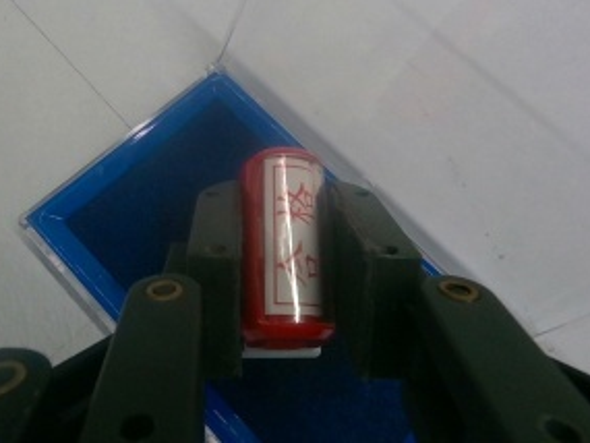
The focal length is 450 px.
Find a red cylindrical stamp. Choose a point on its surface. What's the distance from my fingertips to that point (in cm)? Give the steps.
Where the fingertips would meet: at (278, 228), depth ≈ 11.2 cm
Red cylindrical stamp: at (284, 321), depth ≈ 8.9 cm
Ahead = object depth − fingertip depth = 8.9 − 11.2 = -2.3 cm
Right of the fingertips ≈ -0.1 cm
Down from the fingertips ≈ 1.7 cm
Distance = √(ahead² + right² + down²) = √((-2.3)² + (-0.1)² + 1.7²) = 2.9 cm
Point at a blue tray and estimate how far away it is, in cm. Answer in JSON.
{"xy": [114, 216], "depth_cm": 14.0}
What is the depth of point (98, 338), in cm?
14.2
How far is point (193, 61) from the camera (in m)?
0.180
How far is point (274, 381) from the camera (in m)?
0.129
